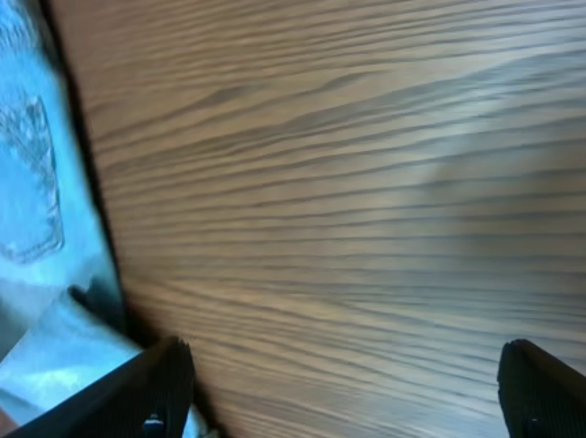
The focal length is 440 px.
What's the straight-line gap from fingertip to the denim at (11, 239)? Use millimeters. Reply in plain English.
The gap between the jaw tips and the denim at (11, 239) is about 363 mm.
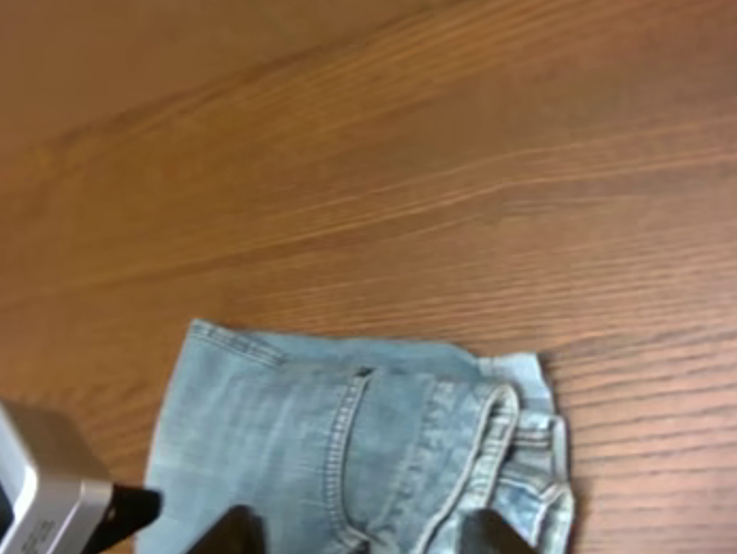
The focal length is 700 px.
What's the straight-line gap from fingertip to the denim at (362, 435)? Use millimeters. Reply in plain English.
The gap between the jaw tips and the denim at (362, 435) is about 322 mm.
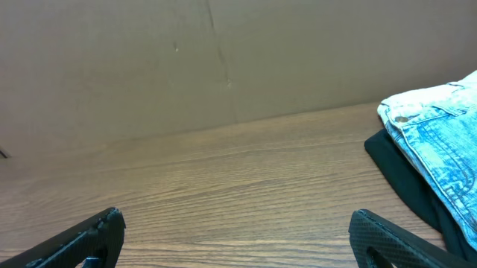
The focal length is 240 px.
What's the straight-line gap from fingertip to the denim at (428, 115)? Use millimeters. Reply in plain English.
The gap between the jaw tips and the denim at (428, 115) is about 374 mm.
